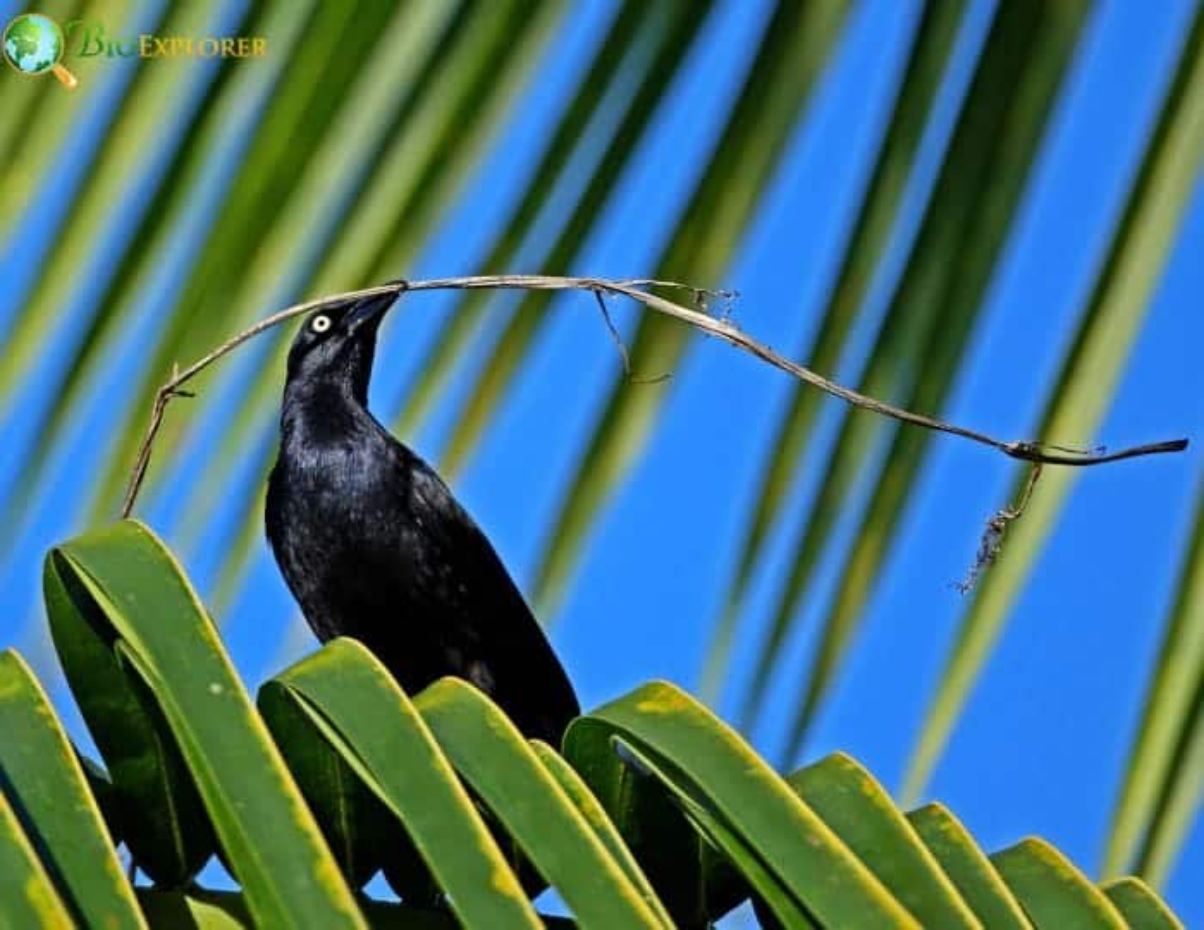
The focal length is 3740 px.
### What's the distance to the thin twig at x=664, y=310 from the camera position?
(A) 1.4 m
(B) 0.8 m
A

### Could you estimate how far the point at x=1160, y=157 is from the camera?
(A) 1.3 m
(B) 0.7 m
A

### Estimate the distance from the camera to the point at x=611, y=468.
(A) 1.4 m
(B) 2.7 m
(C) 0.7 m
A

